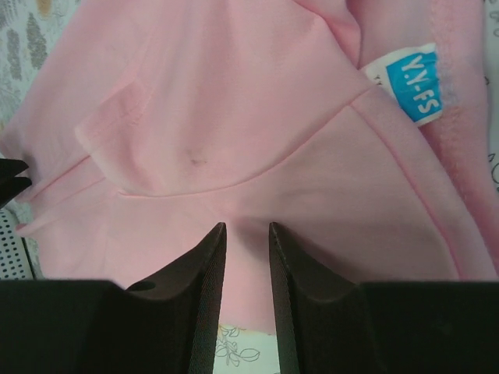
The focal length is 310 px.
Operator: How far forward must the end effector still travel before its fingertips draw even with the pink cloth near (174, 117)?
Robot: 2.5 inches
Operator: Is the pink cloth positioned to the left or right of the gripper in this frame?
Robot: left
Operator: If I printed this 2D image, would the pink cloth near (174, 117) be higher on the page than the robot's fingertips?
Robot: yes
